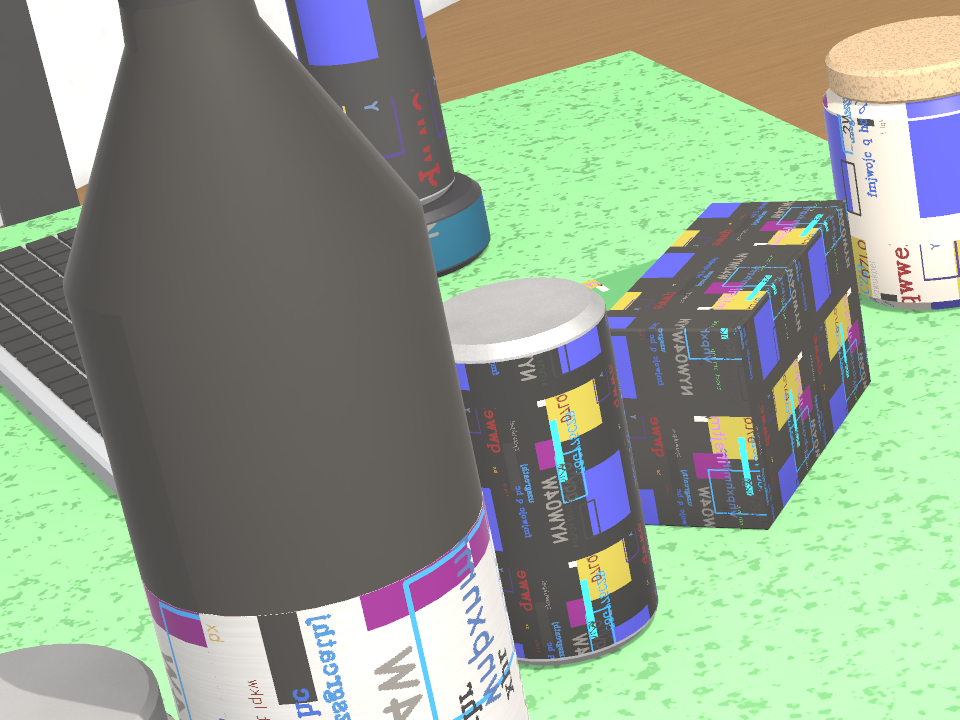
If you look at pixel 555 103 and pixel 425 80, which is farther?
pixel 555 103

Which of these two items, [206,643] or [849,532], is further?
[849,532]

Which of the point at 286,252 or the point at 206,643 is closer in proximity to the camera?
the point at 286,252

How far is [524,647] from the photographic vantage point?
83.1cm

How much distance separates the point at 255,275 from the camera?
0.54 m

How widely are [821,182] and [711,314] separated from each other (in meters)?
0.38

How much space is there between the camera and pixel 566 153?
137.6cm

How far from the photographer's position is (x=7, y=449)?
111.7 cm

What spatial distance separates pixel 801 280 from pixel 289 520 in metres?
0.41

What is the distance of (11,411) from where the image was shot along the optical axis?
116.2cm

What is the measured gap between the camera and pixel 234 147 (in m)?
0.54

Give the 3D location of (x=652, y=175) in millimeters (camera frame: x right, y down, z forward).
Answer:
(94, -100, 1310)

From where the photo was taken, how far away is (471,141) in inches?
56.42

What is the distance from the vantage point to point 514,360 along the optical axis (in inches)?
31.00

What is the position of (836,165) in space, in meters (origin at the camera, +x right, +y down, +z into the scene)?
(0.158, -0.086, 1.066)

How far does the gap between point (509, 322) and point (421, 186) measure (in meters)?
0.42
